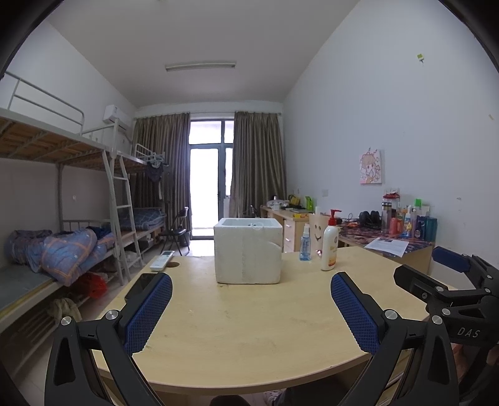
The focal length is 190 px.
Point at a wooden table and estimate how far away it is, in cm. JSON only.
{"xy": [249, 327], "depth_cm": 31.9}
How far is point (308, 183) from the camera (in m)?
2.852
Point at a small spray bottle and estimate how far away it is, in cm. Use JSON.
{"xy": [305, 244], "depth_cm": 68.8}
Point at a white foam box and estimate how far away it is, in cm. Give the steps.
Position in the image: (248, 251)
Opposite edges: (214, 250), (281, 251)
Apparent size = √((281 - 214)² + (251 - 250)²) = 67 px
Real size ≈ 17.6 cm
Depth = focal length × real size / apparent size = 190 × 17.6 / 67 = 49.9 cm
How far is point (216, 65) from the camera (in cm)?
233.3
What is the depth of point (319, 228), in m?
1.293
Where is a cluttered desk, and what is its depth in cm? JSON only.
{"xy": [399, 237], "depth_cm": 94.3}
